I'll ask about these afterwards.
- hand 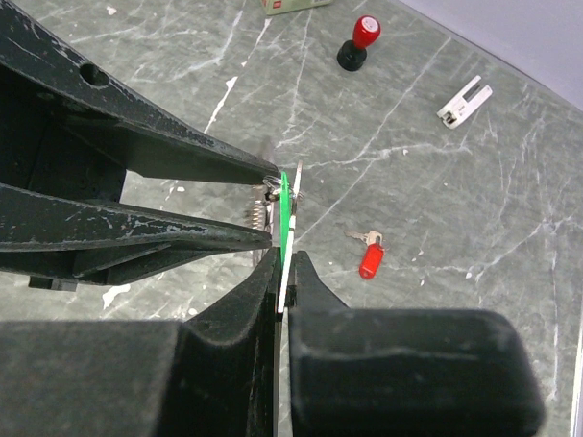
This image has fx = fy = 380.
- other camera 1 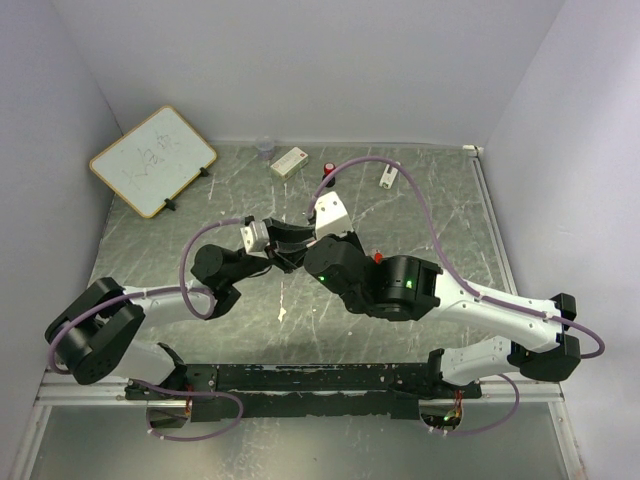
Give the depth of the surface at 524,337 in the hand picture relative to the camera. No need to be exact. 509 millimeters
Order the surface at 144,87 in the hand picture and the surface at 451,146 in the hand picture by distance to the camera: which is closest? The surface at 144,87 in the hand picture
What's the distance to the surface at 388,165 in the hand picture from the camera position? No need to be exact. 528 millimeters
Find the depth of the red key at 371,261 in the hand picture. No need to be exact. 478 millimeters
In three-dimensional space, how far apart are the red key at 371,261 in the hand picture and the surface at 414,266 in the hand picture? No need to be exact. 65 millimeters
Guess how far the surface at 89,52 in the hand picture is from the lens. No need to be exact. 466 millimeters
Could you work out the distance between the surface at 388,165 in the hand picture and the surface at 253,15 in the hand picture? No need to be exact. 291 millimeters
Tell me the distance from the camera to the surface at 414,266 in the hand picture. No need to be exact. 496 millimeters
